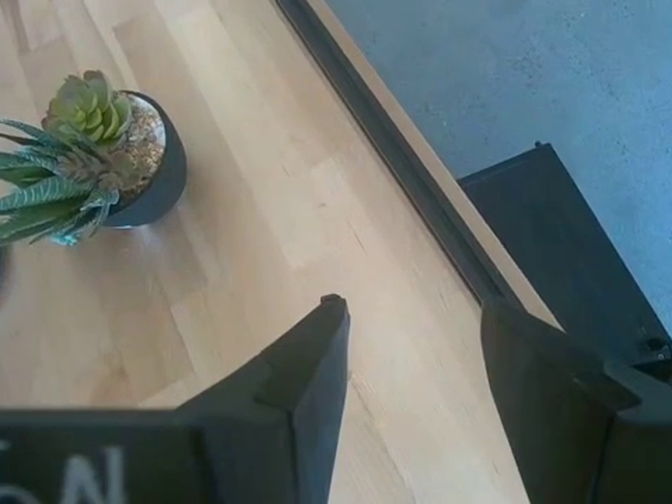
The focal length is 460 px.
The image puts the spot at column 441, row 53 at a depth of 140.0 cm.
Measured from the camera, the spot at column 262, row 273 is 34.4 cm away.
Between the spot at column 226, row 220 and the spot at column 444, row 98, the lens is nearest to the spot at column 226, row 220.
